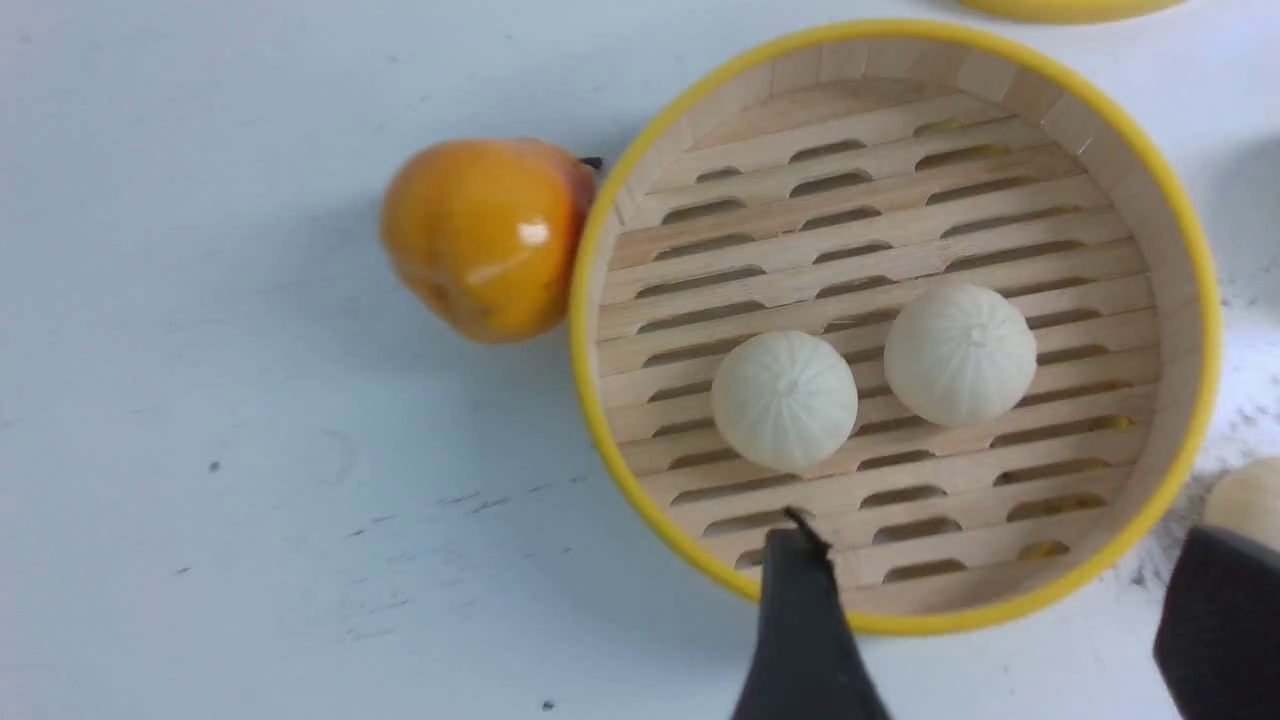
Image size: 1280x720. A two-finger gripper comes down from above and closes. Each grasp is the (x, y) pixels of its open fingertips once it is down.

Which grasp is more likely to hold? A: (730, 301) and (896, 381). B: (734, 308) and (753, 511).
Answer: B

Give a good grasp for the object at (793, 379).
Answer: [[691, 366], [875, 445]]

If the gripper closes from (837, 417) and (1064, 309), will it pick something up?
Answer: No

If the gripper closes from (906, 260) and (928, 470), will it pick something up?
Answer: Yes

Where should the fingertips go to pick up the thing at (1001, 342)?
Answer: [[891, 282], [1014, 443]]

